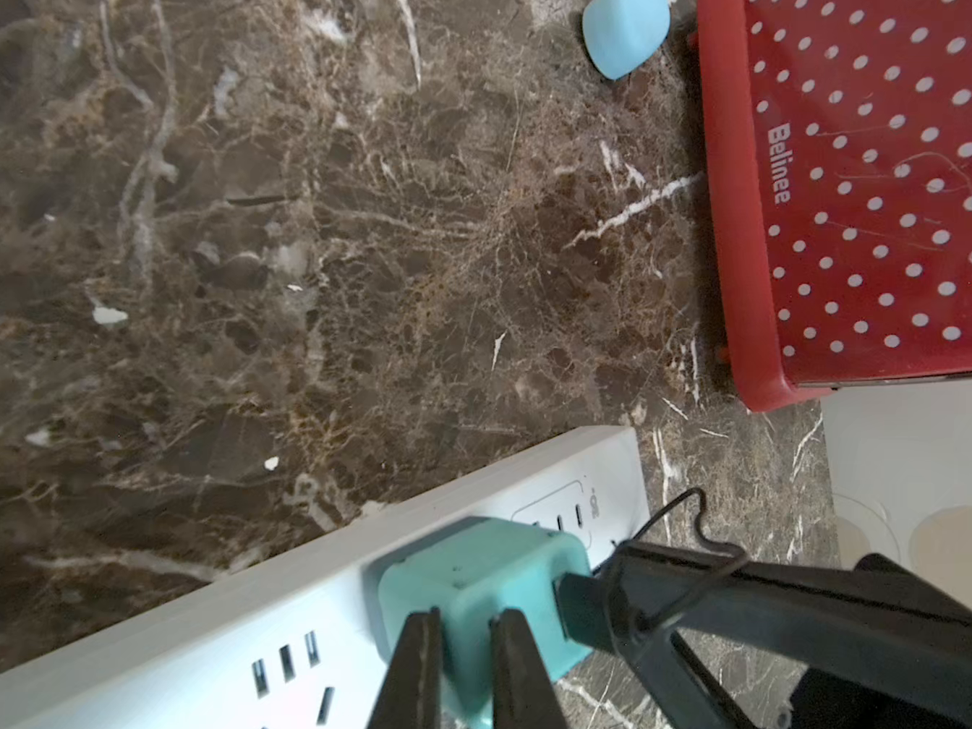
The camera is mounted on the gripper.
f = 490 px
Judging by the wrist camera, the tool tip reaches alignment with the pale-blue rounded plastic case located at (628,22) by moving up.
Judging by the wrist camera, the tool tip reaches alignment with the white plastic power strip located at (194,649) by moving down.
Judging by the wrist camera, the tool tip reaches alignment with the red white-dotted toaster located at (900,154) by moving up.
For the tool tip to get to the teal plastic charger cube located at (472,589), move it 0.1 in to the right, 0.1 in up and 0.4 in forward.
